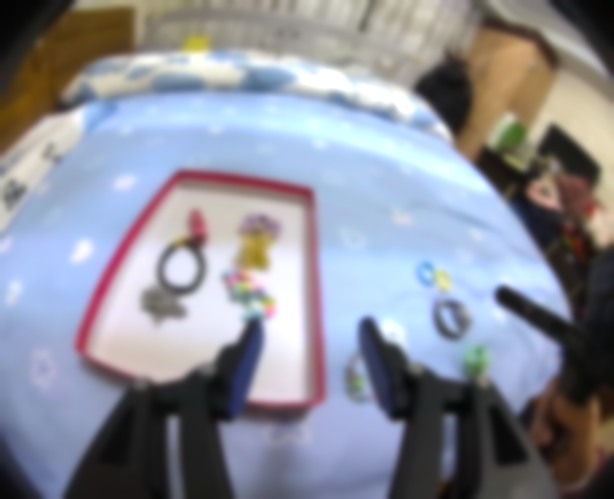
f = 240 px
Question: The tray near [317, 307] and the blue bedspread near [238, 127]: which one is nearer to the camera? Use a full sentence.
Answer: Between the tray near [317, 307] and the blue bedspread near [238, 127], the one that comes first in depth is the tray.

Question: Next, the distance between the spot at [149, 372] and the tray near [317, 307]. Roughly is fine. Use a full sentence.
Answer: The Euclidean distance from the spot at [149, 372] to the tray near [317, 307] measures 0.16 m.

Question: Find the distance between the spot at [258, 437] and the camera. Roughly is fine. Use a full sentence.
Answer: The distance from the camera to the spot at [258, 437] is 0.14 m.

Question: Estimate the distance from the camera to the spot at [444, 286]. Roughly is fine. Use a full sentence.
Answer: The depth of the spot at [444, 286] is 0.31 m.

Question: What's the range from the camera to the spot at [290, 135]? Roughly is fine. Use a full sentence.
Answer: Looking through the camera, the spot at [290, 135] is about 0.51 m away.

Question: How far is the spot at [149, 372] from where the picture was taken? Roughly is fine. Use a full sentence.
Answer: The estimated depth of the spot at [149, 372] from the camera is 0.15 m.

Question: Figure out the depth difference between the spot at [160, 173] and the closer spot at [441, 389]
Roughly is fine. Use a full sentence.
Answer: The spot at [160, 173] sits deeper in the scene than the spot at [441, 389], by 0.25 m.

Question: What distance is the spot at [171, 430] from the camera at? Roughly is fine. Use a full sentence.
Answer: Looking through the camera, the spot at [171, 430] is about 0.12 m away.

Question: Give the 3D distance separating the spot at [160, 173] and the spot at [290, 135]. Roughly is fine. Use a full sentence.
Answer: A string stretched from the spot at [160, 173] to the spot at [290, 135] would measure 0.32 m.

